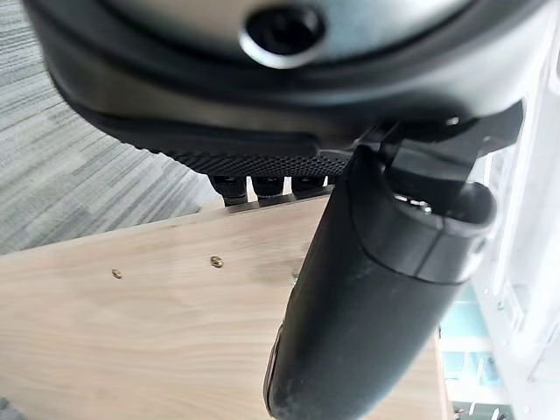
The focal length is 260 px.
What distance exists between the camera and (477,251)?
0.052m

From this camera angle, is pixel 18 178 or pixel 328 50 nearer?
pixel 328 50

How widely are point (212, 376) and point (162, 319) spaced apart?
0.217 ft

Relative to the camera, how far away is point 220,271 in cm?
17.0

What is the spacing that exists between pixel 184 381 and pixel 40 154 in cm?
77.4

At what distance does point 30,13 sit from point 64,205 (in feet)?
2.866

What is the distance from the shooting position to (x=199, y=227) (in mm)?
158

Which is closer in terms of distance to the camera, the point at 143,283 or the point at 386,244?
the point at 386,244

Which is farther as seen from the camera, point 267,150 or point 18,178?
point 18,178

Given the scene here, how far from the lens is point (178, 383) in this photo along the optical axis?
0.249 meters

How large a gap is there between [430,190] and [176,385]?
29.1 centimetres

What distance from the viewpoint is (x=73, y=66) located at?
4.6 cm

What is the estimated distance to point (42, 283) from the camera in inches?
9.58

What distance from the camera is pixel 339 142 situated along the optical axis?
0.190 feet

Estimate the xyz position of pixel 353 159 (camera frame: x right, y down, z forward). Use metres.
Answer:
(0.014, -0.014, 0.061)

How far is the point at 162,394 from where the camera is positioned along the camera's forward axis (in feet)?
0.885

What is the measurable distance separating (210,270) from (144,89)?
138mm

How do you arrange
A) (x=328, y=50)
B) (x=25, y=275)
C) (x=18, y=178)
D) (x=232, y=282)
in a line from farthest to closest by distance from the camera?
1. (x=18, y=178)
2. (x=25, y=275)
3. (x=232, y=282)
4. (x=328, y=50)

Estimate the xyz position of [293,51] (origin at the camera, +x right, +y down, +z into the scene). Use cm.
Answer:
(0.0, -2.7, 4.2)

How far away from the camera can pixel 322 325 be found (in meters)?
0.062

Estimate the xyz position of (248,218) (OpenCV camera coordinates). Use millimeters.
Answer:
(-24, -2, 143)

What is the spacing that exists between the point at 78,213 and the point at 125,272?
70.3cm

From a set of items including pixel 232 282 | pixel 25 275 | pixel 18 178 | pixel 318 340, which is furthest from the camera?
pixel 18 178
